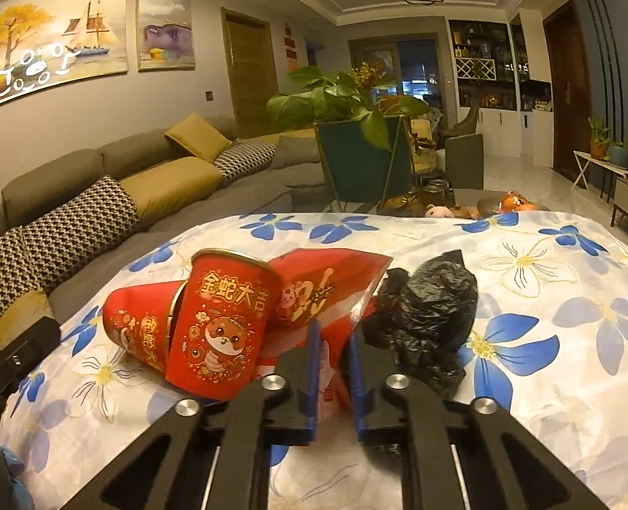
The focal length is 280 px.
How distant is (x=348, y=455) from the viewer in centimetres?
12.4

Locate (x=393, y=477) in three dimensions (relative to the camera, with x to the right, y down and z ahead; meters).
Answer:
(0.038, 0.111, 0.106)

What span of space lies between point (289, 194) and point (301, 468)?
1.46m

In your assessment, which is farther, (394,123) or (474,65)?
(474,65)

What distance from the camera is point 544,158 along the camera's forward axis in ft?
9.53

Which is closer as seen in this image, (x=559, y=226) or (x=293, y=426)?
(x=293, y=426)

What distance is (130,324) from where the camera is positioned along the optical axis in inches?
6.73

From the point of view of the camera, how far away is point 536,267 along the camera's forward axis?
0.21 metres

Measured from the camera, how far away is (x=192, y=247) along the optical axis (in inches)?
15.30

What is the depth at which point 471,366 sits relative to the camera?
0.15 metres

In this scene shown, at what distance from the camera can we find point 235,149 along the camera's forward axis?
1.89 meters

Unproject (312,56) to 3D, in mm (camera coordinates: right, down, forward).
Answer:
(-83, -3380, 4009)

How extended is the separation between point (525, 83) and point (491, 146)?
1.28 m

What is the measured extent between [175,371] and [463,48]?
201.90 inches

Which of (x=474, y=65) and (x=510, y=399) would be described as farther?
(x=474, y=65)

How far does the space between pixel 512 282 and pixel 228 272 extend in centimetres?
22.8

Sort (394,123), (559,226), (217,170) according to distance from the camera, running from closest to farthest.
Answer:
1. (559,226)
2. (394,123)
3. (217,170)

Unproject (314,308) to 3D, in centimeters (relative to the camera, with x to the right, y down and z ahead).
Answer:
(0.0, 2.8, 14.7)

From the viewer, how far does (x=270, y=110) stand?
44.6 centimetres

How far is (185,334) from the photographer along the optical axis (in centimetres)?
14.4

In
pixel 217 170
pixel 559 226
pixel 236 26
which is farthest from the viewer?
pixel 236 26

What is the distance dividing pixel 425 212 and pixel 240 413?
0.61m

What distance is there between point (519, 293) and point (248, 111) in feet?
10.08
